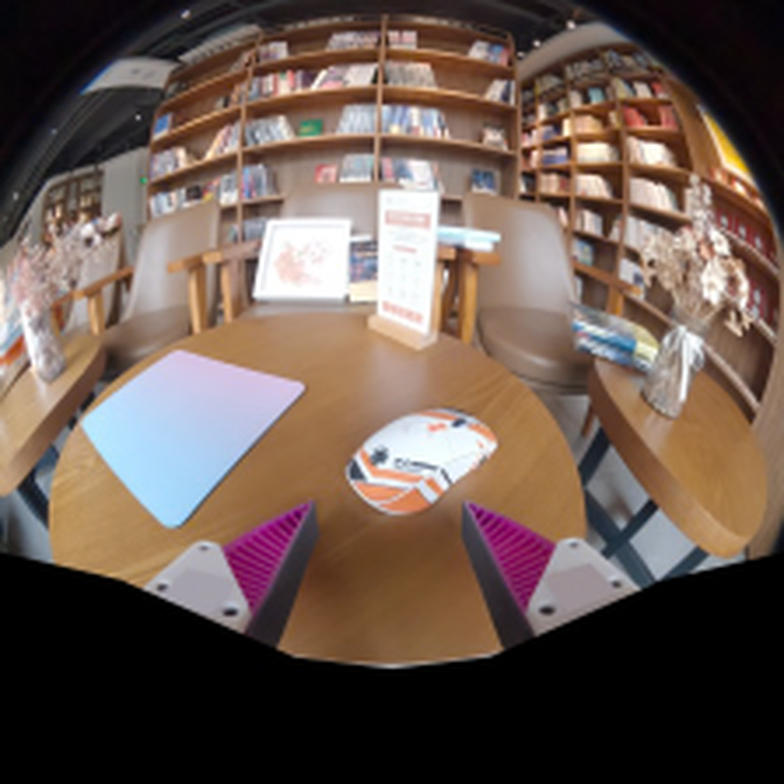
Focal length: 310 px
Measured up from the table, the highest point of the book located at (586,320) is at 4.8 cm.
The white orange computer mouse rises 3.6 cm from the table.
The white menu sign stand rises 19.9 cm from the table.
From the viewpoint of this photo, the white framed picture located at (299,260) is 86.9 cm away.
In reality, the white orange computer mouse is 6.0 cm wide.
